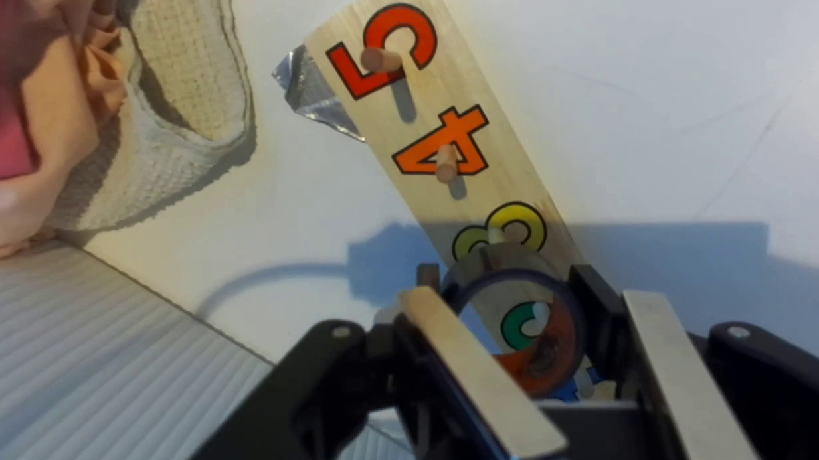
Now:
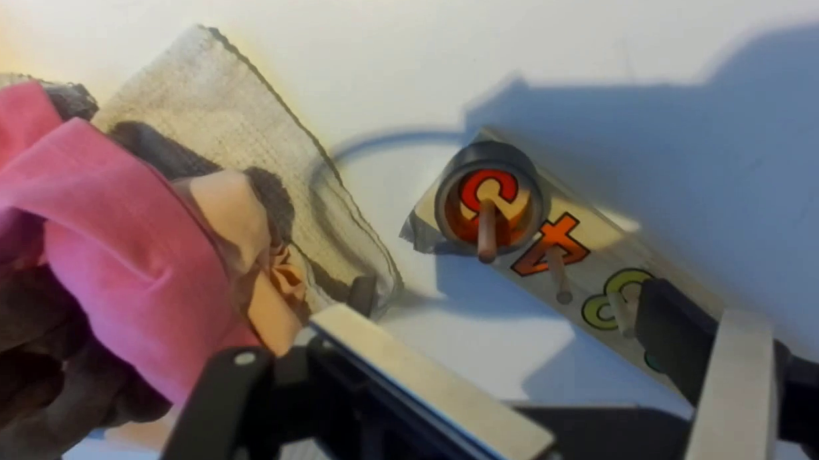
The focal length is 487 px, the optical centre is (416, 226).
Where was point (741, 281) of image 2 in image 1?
[625, 267]
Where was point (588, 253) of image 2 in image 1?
[485, 167]
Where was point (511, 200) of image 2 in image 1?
[421, 65]
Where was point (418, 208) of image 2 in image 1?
[311, 39]
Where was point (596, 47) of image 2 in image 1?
out of view
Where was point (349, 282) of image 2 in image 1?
[187, 115]
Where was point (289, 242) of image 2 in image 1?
[124, 24]
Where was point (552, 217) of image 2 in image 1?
[460, 106]
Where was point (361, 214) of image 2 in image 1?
[234, 28]
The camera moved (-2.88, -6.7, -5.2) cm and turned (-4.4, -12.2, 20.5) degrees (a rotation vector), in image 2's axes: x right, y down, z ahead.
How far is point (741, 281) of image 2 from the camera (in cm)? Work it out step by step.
Match in image 1: (625, 267)
Lens distortion: small
With the camera's turn undone = (625, 267) rotated by (4.4, 12.2, -20.5) degrees = (755, 127)
Shift in y = 127 - 281 = -154 px
Pixels from centre = 127 - 226 = -99 px
Depth = (focal length * move down - pixels from centre * move ahead) / shift = (487 * (-6.7) - (-99) * (-5.2)) / (-154) = (-3262.9 - 514.8) / (-154) = -3777.7 / (-154) = 24.5 cm
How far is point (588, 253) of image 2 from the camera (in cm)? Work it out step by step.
Match in image 1: (485, 167)
Lens distortion: small
With the camera's turn undone = (485, 167) rotated by (4.4, 12.2, -20.5) degrees = (561, 84)
Shift in y = 84 - 253 = -169 px
Pixels from centre = 84 - 226 = -142 px
Depth = (focal length * move down - pixels from centre * move ahead) / shift = (487 * (-6.7) - (-142) * (-5.2)) / (-169) = (-3262.9 - 738.4) / (-169) = -4001.3 / (-169) = 23.7 cm
